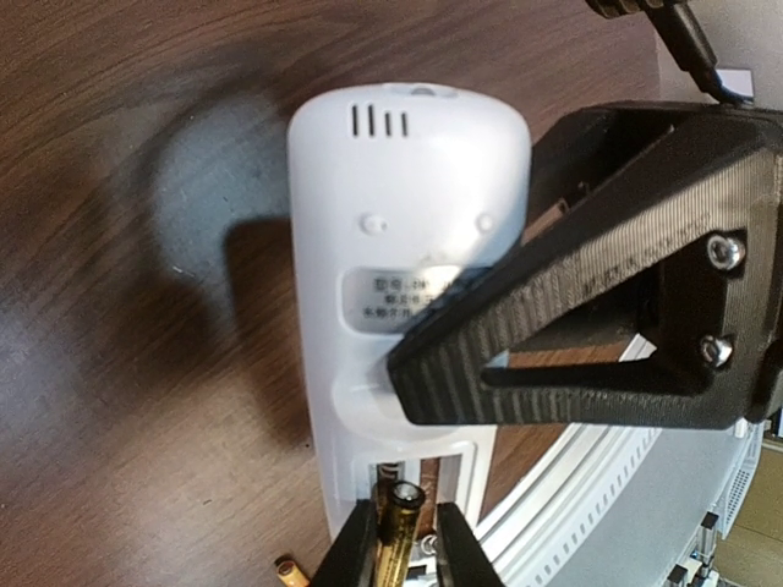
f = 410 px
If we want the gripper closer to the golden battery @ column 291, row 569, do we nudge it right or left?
left
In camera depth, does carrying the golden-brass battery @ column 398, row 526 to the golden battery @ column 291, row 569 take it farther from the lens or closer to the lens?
farther
